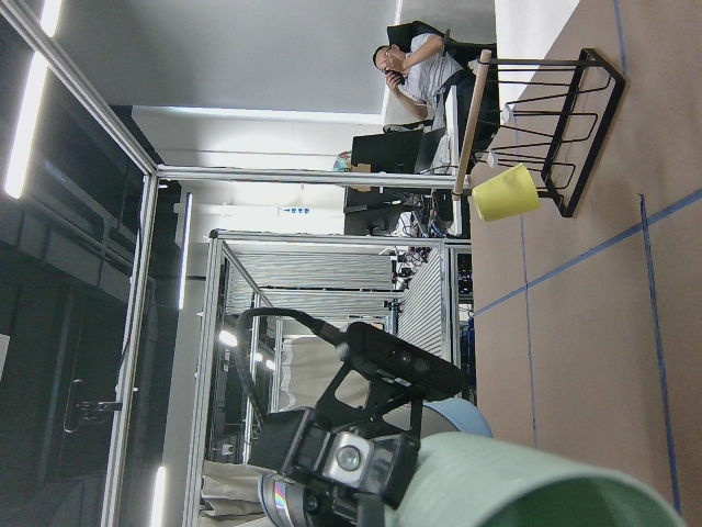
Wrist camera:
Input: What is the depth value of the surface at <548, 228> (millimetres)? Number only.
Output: 906
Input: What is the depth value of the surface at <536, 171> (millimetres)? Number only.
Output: 949
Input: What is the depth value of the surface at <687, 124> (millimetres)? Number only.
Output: 541
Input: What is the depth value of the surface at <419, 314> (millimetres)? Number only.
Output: 2658
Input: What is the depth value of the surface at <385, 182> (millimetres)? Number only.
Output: 1452
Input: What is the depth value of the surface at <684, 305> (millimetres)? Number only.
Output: 539
